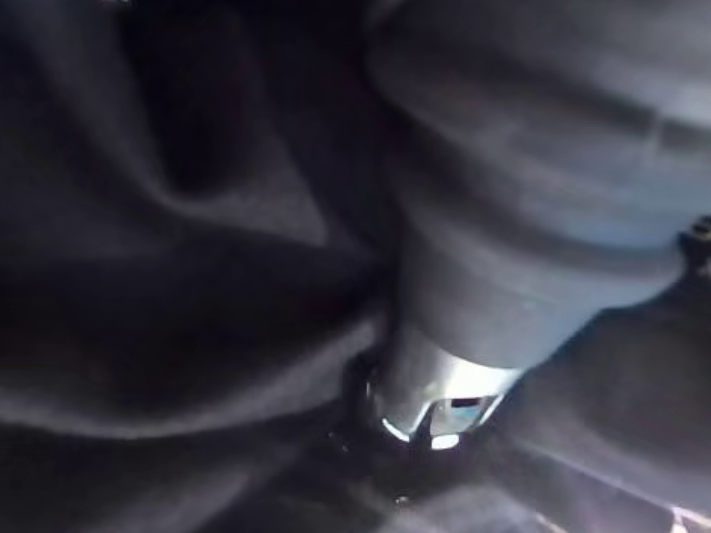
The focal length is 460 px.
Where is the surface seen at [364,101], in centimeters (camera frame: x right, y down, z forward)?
(0.2, -3.0, 8.2)

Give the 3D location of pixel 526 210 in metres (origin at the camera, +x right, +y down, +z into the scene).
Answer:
(0.025, -0.008, 0.066)

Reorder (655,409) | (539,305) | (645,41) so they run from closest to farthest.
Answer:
(645,41)
(539,305)
(655,409)

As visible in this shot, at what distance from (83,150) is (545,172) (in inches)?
2.79

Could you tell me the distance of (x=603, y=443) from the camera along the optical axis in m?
0.095

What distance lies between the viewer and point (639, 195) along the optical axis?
65 mm

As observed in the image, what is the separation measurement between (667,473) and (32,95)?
5.34 inches

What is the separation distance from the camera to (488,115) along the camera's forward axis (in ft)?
0.198

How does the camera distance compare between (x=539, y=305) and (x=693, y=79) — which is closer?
(x=693, y=79)

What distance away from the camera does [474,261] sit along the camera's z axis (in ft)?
0.236

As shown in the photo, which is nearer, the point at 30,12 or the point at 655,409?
the point at 30,12

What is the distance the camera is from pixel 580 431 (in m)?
0.097

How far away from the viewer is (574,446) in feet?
0.320

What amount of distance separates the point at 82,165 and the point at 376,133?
0.161ft

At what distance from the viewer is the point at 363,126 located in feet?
0.268

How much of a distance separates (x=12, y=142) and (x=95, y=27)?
0.073 ft

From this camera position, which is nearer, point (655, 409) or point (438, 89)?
point (438, 89)

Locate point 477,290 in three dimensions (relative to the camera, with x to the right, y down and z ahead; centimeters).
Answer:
(2.0, 0.4, 7.4)

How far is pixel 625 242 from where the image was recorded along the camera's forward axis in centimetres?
6.9

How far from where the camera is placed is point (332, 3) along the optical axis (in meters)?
0.082

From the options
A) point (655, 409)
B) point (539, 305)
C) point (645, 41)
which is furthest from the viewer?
point (655, 409)
